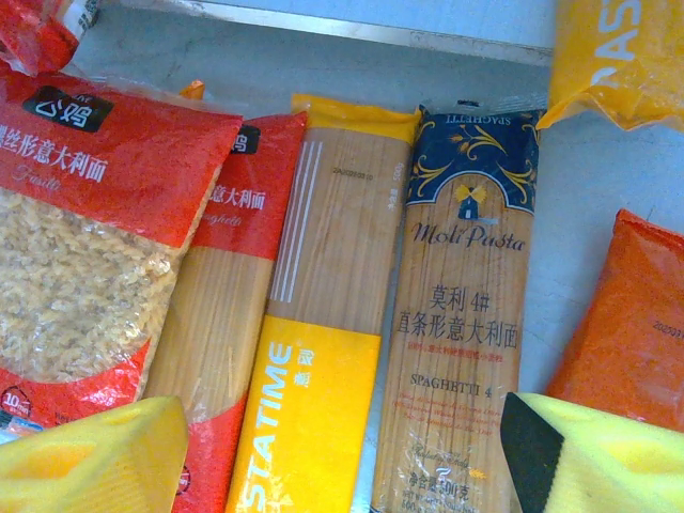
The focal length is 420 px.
Input: Which side should the yellow pack near (618, 59) be moved toward, right or left in this photo, to come in line with the gripper?
(A) right
(B) left
Output: B
Input: Quick question: if the gripper goes left, does it move toward the orange bag near (623, 360)?
(A) No
(B) Yes
Output: A
Input: If the gripper has to get away from the yellow pack near (618, 59), which way should it move vertically in the image, down or up?
(A) up
(B) down
Output: B
Input: Is the orange bag near (623, 360) down or up from the yellow pack near (618, 59), going by the image?
(A) up
(B) down
Output: B
Input: Does moving the gripper forward 300 millimetres result in the fingertips passing the orange bag near (623, 360)?
(A) No
(B) Yes
Output: B
